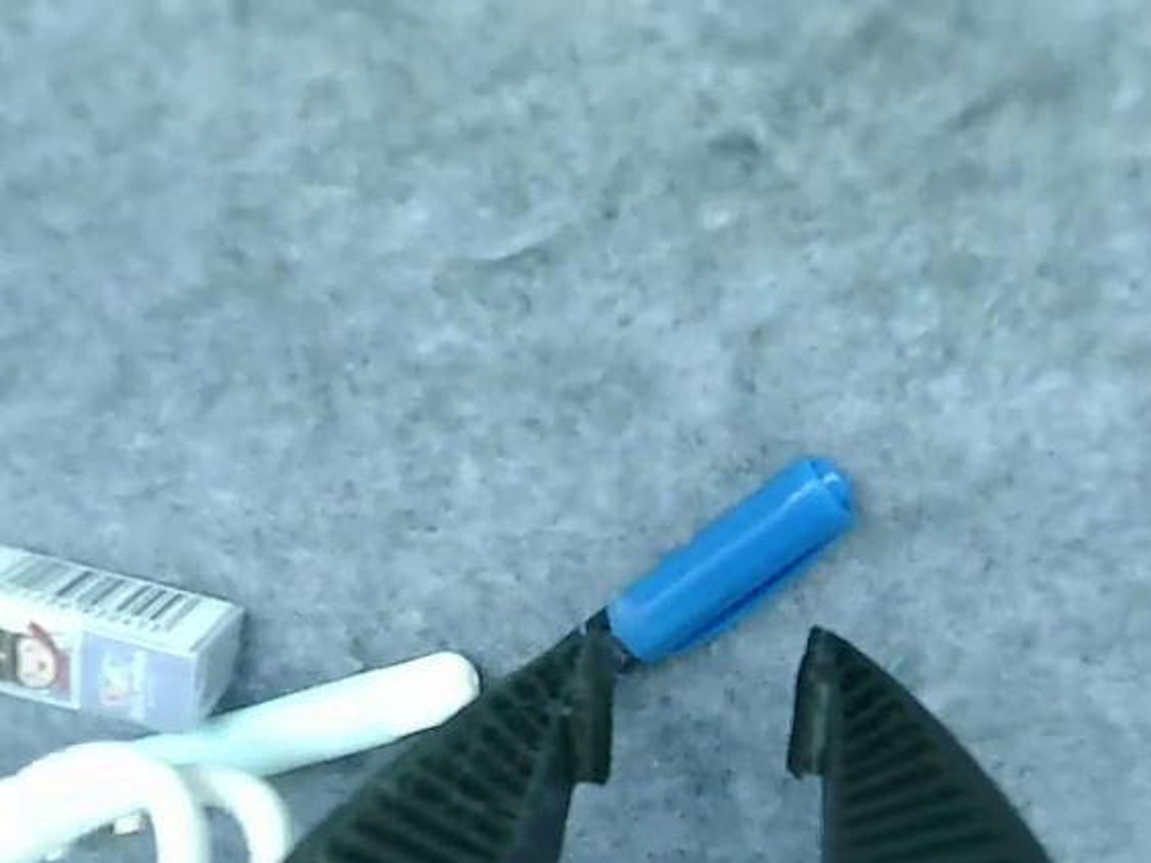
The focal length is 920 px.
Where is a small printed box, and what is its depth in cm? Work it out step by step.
Position in the image: (115, 637)
Endpoints: (92, 713), (125, 575)
Apparent size = sqrt((125 - 92)^2 + (713 - 575)^2) = 142 px
Real size ≈ 2.3 cm
Distance = focal length * real size / apparent size = 920 * 2.3 / 142 = 14.9 cm
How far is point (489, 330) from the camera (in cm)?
14.2
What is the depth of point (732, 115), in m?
0.127
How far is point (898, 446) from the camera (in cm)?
14.3
